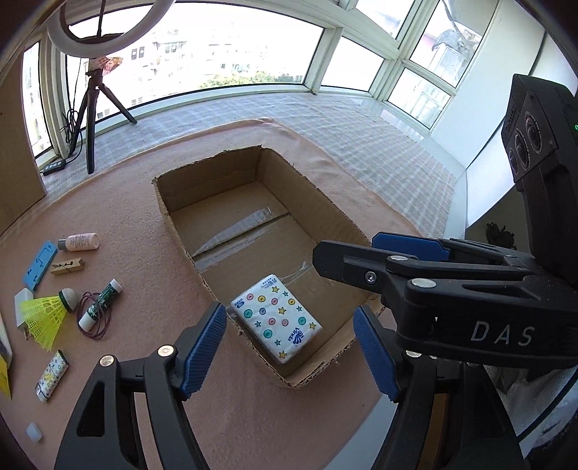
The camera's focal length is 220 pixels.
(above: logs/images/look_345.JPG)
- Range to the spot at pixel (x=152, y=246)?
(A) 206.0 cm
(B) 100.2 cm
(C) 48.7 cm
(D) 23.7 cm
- D
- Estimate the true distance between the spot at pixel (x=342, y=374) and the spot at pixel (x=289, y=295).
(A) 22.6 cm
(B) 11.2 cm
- B
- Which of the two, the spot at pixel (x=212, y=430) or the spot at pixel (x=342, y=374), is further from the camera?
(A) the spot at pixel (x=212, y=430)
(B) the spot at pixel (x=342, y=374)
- B
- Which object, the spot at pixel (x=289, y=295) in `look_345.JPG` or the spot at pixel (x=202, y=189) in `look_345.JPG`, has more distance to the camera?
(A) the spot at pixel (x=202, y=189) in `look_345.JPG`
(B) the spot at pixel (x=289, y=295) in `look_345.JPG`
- A
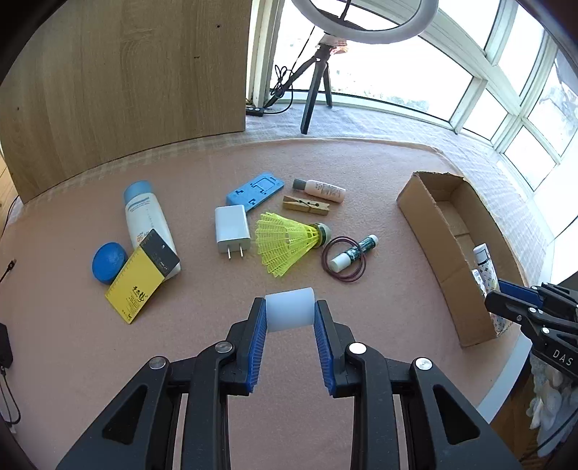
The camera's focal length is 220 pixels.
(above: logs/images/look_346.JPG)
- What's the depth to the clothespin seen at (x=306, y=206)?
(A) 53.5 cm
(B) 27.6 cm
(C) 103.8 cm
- B
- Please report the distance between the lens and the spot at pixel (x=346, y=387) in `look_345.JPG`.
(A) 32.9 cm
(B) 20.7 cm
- B
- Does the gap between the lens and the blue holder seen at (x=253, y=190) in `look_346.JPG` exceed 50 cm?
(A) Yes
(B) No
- B
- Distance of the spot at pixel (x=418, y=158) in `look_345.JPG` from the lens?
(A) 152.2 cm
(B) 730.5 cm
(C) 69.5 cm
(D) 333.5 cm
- C
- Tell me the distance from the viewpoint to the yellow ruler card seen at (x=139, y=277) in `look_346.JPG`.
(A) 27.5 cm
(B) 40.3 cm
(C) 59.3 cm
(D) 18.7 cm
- D
